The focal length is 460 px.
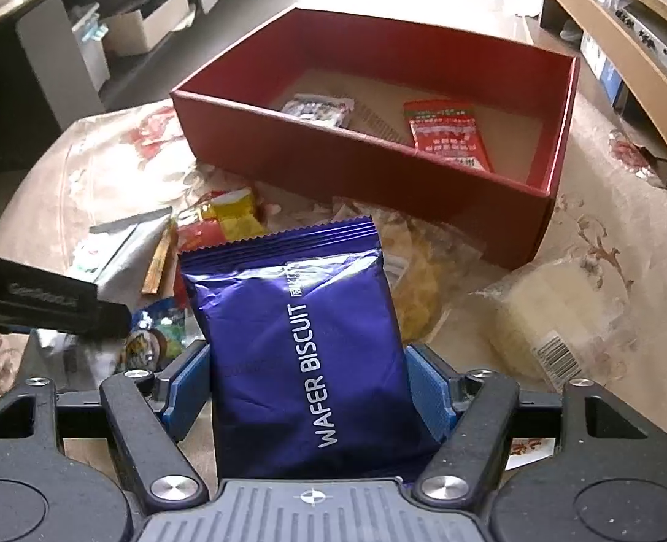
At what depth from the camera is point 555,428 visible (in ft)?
0.276

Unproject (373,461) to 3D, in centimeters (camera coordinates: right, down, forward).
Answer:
(1.1, 5.2, 11.9)

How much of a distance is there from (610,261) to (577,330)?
10.2 centimetres

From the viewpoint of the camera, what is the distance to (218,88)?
0.347m

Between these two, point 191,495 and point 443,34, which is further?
point 443,34

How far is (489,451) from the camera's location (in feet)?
0.219

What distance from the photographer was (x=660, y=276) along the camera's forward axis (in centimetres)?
25.5

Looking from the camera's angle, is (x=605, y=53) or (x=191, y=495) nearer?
(x=191, y=495)

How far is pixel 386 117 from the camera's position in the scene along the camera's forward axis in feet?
1.212

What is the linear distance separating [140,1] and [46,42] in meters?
0.448

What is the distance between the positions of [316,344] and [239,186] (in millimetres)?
233

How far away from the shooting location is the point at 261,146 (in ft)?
0.991

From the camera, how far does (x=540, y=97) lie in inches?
13.25

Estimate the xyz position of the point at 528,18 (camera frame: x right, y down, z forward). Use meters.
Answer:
(0.444, -0.556, 0.845)

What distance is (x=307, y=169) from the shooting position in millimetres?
296

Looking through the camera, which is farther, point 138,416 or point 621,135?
point 621,135

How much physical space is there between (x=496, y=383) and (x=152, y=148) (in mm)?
371

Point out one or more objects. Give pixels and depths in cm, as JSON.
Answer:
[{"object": "red cardboard box", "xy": [528, 207], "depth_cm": 22.6}, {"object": "red sachet", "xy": [449, 134], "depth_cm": 33.5}, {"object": "TV cabinet", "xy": [616, 37], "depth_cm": 43.9}, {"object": "purple wafer biscuit pack", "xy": [302, 335], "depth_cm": 13.0}, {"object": "small grey packet", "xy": [318, 109], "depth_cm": 35.7}]
